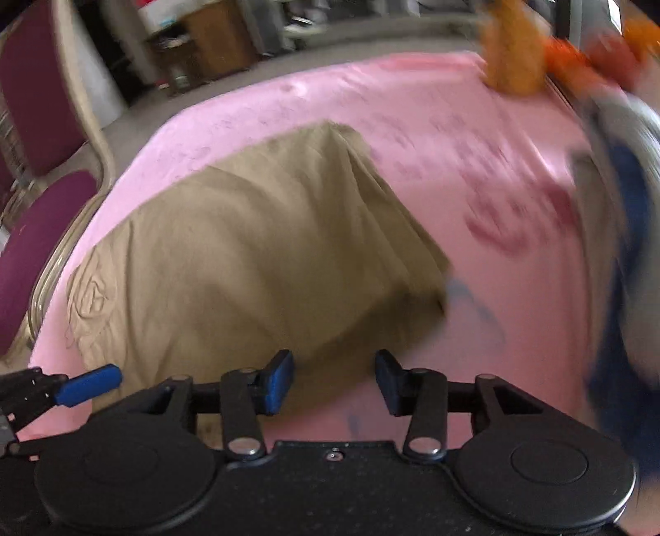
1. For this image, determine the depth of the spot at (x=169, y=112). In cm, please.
Close to 185.7 cm.
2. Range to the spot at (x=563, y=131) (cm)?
22.0 cm or so.
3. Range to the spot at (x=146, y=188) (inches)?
Around 13.4 in.
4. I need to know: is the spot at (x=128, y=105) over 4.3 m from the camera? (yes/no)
no
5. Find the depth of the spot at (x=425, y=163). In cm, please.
About 23.2 cm.
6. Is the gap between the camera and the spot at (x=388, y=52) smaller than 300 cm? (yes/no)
yes
